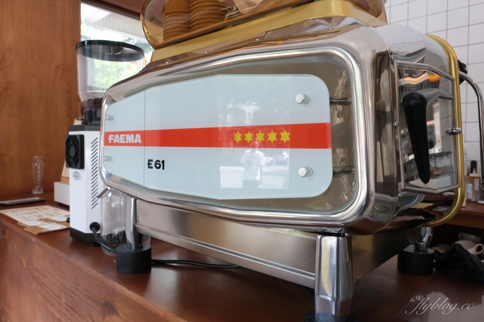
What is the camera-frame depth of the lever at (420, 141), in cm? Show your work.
Opposite edges: (447, 92), (421, 181)
Real span across the view ≈ 11.5 cm
Span in the image = √((447 - 421)² + (181 - 92)²) = 93 px
Focal length ≈ 320 px
Distance from the camera = focal length · real span / span in the image = 320 · 11.5 / 93 = 39.6 cm
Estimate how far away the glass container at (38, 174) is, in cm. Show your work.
Opposite edges: (37, 155), (37, 194)
Real span across the view ≈ 23.5 cm
Span in the image = 194 - 155 = 39 px
Distance from the camera = focal length · real span / span in the image = 320 · 23.5 / 39 = 192.8 cm
